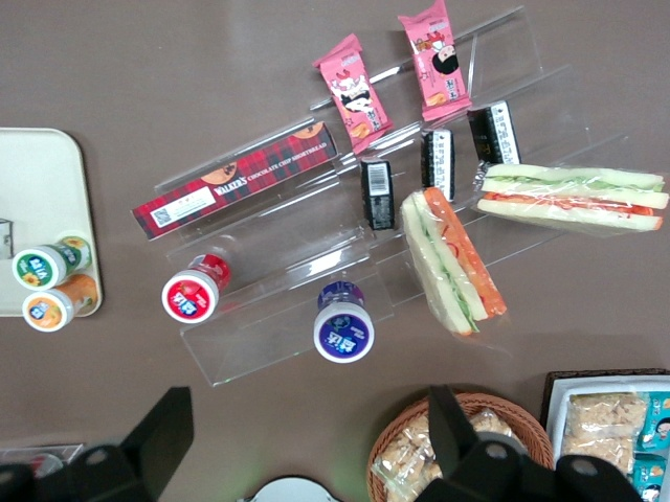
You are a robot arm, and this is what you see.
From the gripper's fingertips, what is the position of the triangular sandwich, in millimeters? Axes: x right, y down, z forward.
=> (112, -45, 215)
